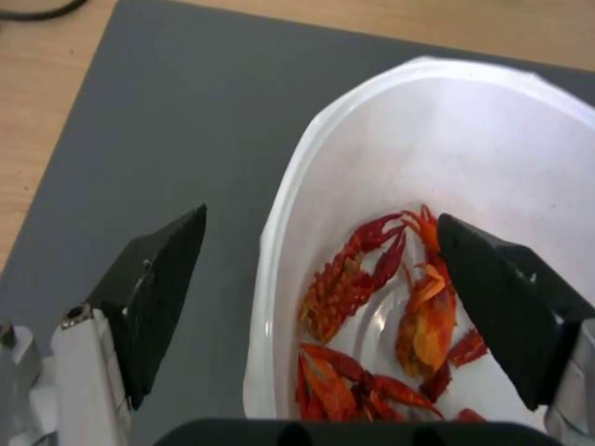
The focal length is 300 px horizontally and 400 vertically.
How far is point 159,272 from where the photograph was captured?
9.4 centimetres

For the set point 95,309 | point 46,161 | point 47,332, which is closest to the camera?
point 95,309

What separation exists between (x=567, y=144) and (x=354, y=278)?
0.443 feet

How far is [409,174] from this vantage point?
202 mm

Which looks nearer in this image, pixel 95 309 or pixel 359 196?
pixel 95 309

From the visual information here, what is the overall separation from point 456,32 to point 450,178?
268 millimetres

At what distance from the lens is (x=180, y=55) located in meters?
0.299

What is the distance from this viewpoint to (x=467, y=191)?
20.3 centimetres

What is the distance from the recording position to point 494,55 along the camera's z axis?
36.4cm

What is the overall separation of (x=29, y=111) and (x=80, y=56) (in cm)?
6.2

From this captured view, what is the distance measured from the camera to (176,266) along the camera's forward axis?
0.348ft

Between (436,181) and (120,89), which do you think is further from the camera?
(120,89)

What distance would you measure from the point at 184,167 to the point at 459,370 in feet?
0.755

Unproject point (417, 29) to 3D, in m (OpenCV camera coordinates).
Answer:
(0.153, -0.184, 0.380)

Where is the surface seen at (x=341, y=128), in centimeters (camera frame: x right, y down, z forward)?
(2.4, -3.8, 16.1)

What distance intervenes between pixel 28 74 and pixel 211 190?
0.189m

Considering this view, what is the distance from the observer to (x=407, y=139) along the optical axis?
0.619ft

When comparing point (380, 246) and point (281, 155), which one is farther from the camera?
point (281, 155)

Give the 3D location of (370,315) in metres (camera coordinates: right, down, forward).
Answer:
(0.048, 0.045, 0.196)

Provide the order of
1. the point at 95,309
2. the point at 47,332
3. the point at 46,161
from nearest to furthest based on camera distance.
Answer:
the point at 95,309, the point at 47,332, the point at 46,161

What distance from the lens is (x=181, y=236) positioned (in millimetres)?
110

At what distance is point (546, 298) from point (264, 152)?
0.216 meters

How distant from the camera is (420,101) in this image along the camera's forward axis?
177mm
